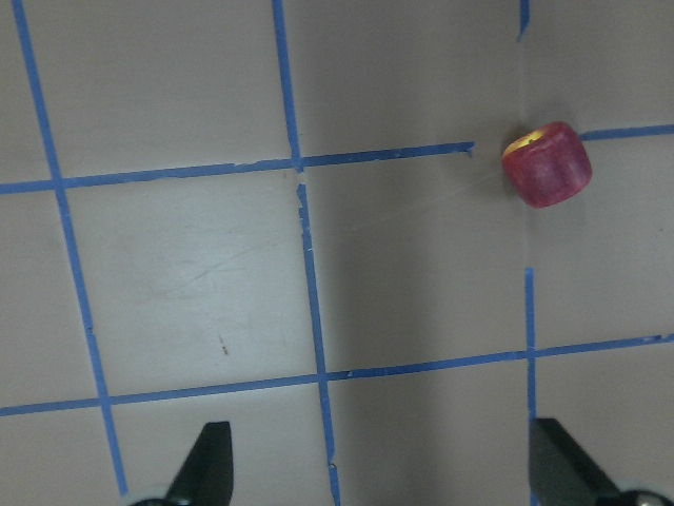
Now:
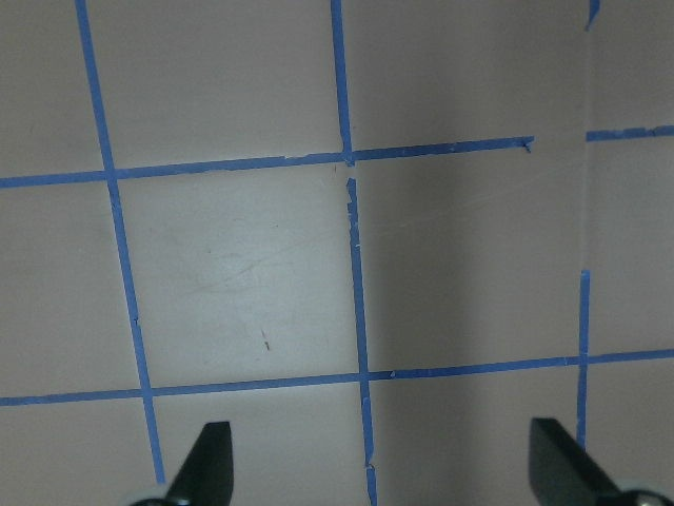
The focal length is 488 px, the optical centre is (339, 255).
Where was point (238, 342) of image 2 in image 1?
[195, 348]
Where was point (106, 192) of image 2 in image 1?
[54, 201]
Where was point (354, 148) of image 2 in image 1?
[302, 154]
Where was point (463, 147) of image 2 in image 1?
[409, 151]
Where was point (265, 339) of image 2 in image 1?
[223, 344]
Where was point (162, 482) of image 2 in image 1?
[126, 490]
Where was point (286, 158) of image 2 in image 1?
[236, 165]
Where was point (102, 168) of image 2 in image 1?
[49, 177]
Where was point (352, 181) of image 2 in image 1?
[302, 187]
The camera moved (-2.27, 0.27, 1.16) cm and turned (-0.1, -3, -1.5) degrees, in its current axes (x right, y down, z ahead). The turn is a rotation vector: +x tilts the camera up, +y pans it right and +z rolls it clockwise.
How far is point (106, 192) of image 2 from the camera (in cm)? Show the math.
In image 1: (54, 201)
Lens distortion: small
Corrected for the turn = (54, 201) rotated by (0.1, 3, 1.5) degrees = (89, 195)
Parallax in x = 89 - 106 = -17 px
Pixels from centre = 89 - 339 = -250 px
Depth = (focal length * move right - pixels from centre * move ahead) / parallax = (488 * (-2.27) - (-250) * 1.16) / (-17) = (-1107.76 - (-290)) / (-17) = -817.76 / (-17) = 48.1 cm
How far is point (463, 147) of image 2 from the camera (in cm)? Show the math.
In image 1: (409, 151)
Lens distortion: small
Corrected for the turn = (409, 151) rotated by (0.1, 3, 1.5) degrees = (438, 151)
Parallax in x = 438 - 463 = -25 px
Pixels from centre = 438 - 339 = 99 px
Depth = (focal length * move right - pixels from centre * move ahead) / parallax = (488 * (-2.27) - 99 * 1.16) / (-25) = (-1107.76 - 114.84) / (-25) = -1222.6 / (-25) = 48.9 cm
